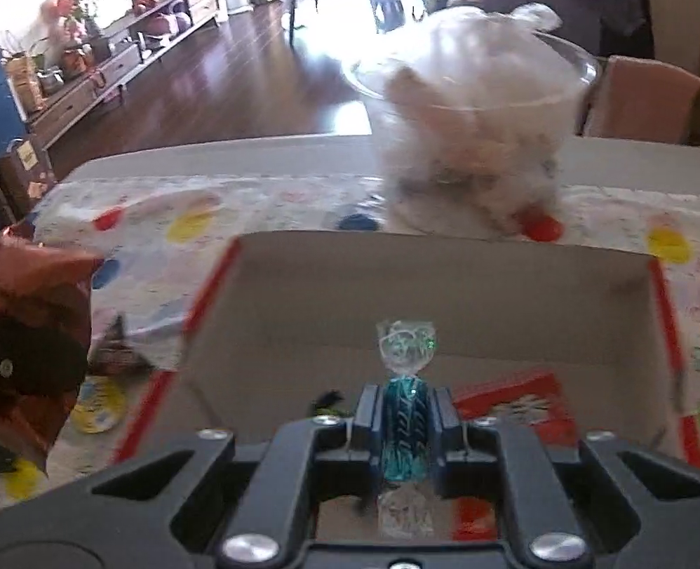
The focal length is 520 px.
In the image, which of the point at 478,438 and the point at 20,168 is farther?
the point at 20,168

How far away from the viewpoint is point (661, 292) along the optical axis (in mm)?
266

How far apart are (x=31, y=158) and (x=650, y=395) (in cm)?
266.4

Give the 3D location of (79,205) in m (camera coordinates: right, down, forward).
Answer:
(-0.377, -0.106, 0.650)

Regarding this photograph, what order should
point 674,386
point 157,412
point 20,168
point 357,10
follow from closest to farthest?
point 674,386, point 157,412, point 20,168, point 357,10

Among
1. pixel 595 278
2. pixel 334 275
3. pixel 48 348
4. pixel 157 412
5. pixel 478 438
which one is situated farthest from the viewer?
pixel 334 275

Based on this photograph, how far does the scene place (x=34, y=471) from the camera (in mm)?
358

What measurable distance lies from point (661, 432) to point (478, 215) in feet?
0.989

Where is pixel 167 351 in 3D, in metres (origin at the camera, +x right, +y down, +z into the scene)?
(-0.160, 0.058, 0.437)

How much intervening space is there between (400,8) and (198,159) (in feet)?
12.112

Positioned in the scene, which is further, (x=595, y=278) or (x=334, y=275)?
(x=334, y=275)

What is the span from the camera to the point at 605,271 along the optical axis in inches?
11.91

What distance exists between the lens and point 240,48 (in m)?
3.700

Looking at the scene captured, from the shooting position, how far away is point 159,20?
10.886 feet

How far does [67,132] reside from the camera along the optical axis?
280.9cm

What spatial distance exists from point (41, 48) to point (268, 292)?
3176mm

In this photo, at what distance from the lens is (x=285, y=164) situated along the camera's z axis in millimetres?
637

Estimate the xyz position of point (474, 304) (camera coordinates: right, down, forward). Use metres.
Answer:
(0.085, 0.014, 0.350)

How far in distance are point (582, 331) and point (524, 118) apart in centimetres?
18.3

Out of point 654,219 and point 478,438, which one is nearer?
point 478,438

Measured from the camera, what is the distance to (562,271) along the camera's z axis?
12.32 inches

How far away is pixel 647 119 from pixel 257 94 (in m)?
2.611

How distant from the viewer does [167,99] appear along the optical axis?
124.10 inches
